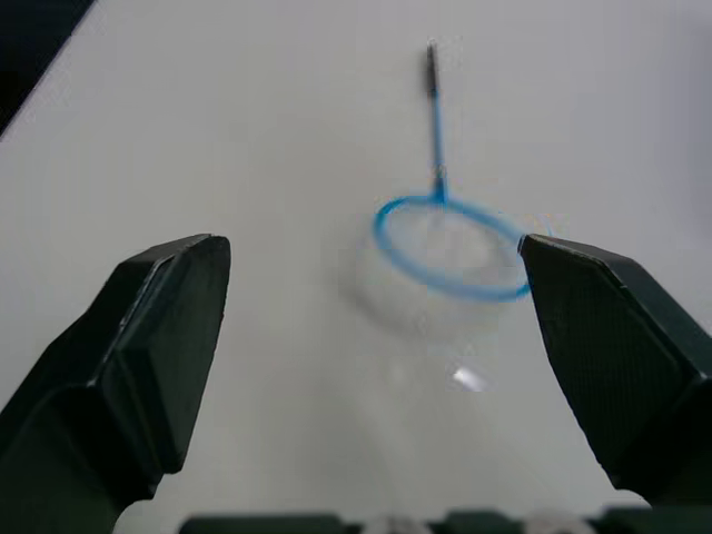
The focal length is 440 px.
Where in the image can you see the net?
(444, 236)

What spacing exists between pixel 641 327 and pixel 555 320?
2.2 cm

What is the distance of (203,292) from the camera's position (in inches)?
3.12

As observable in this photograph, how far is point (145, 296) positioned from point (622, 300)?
0.231ft

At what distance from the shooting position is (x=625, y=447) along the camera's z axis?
0.064 m

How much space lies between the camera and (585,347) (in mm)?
73

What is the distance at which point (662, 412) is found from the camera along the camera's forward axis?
58 millimetres

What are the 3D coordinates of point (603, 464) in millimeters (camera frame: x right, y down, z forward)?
(40, 31, 68)

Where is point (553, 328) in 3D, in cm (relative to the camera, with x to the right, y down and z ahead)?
(3.9, 1.2, 8.4)

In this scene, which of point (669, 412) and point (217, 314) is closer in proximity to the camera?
point (669, 412)

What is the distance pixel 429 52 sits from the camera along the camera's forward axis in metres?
0.247

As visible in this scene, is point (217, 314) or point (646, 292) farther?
point (217, 314)

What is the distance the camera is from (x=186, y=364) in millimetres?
71

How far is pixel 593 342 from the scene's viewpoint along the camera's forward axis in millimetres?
71

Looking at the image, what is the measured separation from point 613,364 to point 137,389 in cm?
7.0

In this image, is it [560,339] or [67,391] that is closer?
[67,391]

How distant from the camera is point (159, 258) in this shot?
2.78 inches
